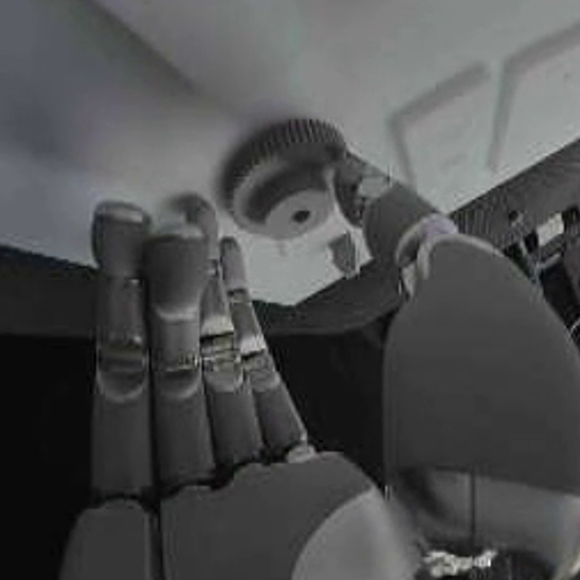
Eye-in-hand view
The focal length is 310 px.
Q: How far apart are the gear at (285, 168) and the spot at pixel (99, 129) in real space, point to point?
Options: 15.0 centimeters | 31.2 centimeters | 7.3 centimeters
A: 7.3 centimeters
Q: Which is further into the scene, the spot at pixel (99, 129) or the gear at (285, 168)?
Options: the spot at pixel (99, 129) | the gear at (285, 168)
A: the gear at (285, 168)
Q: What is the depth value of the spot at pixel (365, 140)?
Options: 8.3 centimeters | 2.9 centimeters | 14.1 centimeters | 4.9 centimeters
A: 14.1 centimeters
